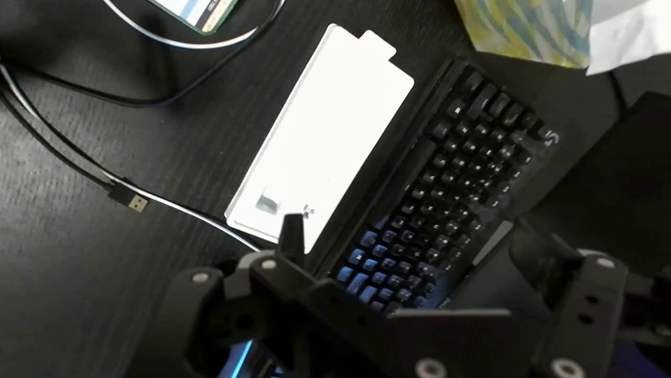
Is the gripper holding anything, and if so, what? It doesn't appear to be holding anything, though its lower parts block some of the view.
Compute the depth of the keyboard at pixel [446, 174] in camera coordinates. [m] 0.394m
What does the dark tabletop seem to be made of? It seems to be made of wood, or something with a wood-grain finish.
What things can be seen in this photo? Keyboard, flat white box, cables, USB plug, patterned item, white paper, gripper parts
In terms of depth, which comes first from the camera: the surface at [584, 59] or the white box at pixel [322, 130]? The surface at [584, 59]
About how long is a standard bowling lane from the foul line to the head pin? It is about 18 metres, or 60 feet, long.
